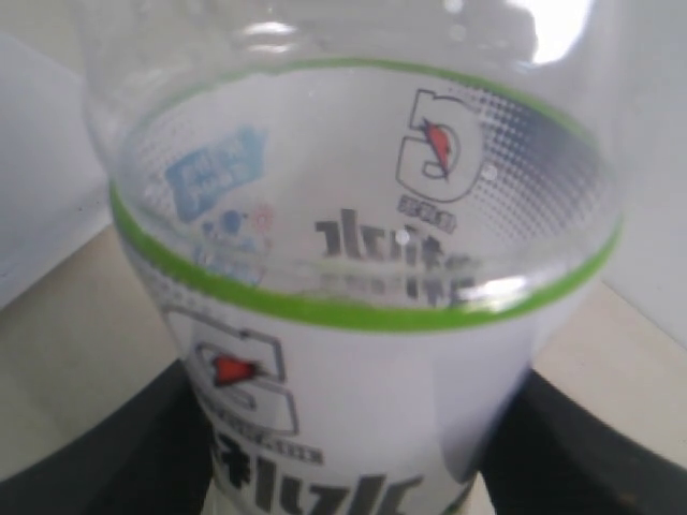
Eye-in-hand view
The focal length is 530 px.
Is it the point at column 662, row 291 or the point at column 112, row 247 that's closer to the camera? Pretty sure it's the point at column 112, row 247.
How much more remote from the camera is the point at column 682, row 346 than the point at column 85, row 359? Approximately 8.2 inches.
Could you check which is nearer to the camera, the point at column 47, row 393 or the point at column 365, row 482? The point at column 365, row 482, I think.
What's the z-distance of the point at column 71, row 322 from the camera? Estimated at 7.5 inches.
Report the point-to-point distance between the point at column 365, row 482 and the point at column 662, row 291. roughly 15.1 inches
